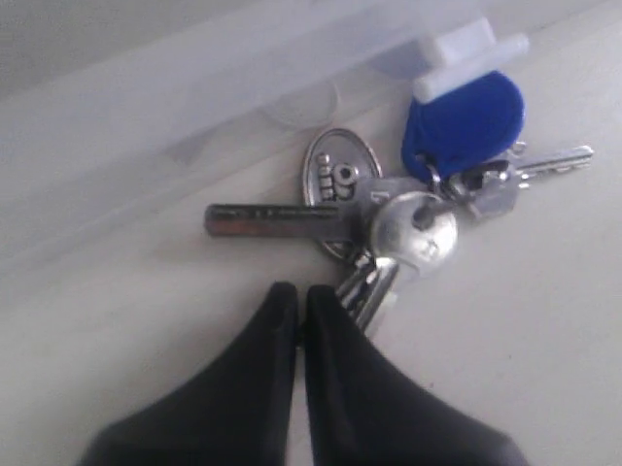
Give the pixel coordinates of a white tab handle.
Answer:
[466, 53]

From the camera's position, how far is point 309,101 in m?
0.136

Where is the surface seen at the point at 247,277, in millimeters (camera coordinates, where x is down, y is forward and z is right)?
(17, 125, -16)

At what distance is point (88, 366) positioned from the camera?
11.7cm

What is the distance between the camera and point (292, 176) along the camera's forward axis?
0.131 m

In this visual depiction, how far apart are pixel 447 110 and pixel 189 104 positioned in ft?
0.229

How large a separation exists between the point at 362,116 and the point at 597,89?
73 mm

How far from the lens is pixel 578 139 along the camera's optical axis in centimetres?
14.2

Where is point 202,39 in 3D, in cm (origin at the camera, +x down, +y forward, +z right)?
(-4.9, 13.6, -3.0)

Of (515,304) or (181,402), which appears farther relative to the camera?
(515,304)

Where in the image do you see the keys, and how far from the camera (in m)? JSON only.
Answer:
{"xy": [408, 218], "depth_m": 0.119}

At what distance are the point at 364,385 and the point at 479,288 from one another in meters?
0.068

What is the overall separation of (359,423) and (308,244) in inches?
2.66

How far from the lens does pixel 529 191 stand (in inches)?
5.43

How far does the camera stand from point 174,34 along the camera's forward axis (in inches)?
5.33

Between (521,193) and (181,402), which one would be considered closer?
(181,402)

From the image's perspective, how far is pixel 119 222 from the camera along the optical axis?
12.4 cm

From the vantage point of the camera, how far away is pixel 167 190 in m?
0.127
